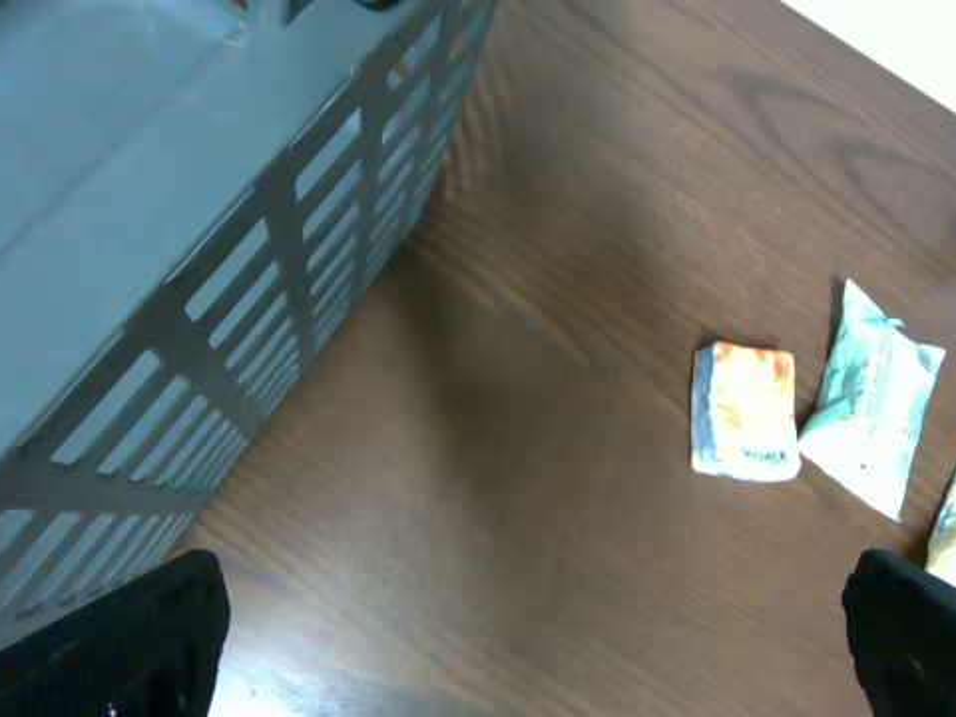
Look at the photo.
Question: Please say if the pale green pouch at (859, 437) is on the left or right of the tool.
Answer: right

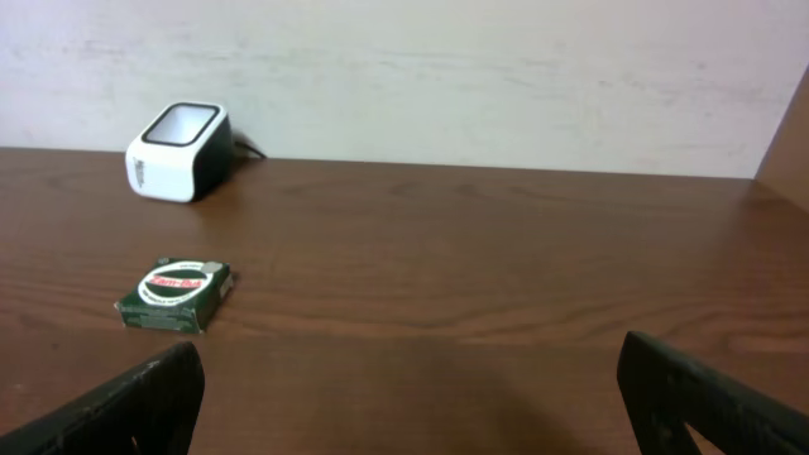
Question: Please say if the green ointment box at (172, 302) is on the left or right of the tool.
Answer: left

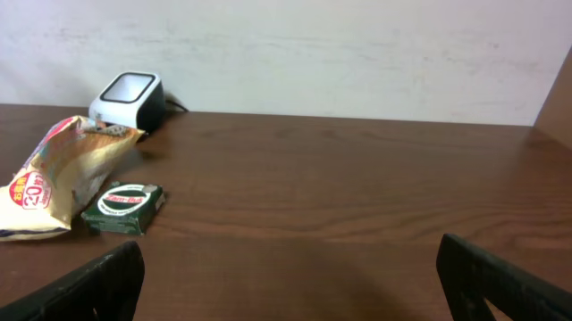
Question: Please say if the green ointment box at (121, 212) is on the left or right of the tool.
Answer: left

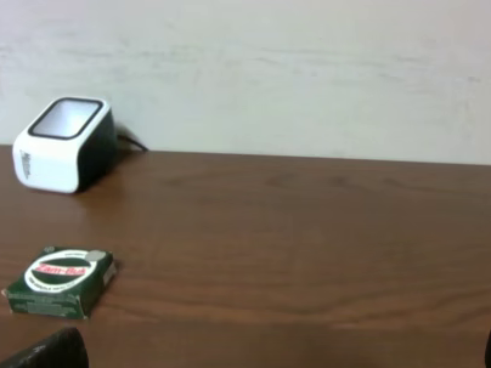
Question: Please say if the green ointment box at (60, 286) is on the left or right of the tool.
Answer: left

